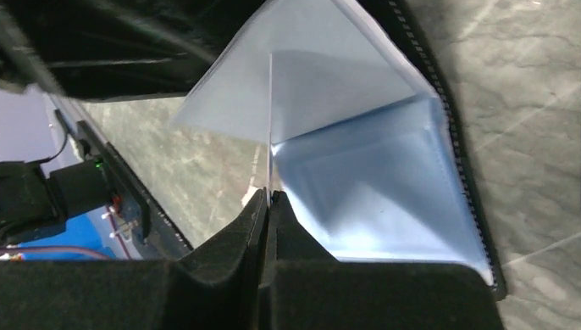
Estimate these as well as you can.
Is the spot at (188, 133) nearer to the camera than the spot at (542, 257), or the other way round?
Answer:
the spot at (542, 257)
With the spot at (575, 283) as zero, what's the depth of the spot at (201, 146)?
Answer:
15.9 centimetres
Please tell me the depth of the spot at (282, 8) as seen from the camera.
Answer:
11.6 centimetres
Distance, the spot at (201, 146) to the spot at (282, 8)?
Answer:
18.3 centimetres
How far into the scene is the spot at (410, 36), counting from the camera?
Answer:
12.7 centimetres
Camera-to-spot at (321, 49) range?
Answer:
12.7 centimetres
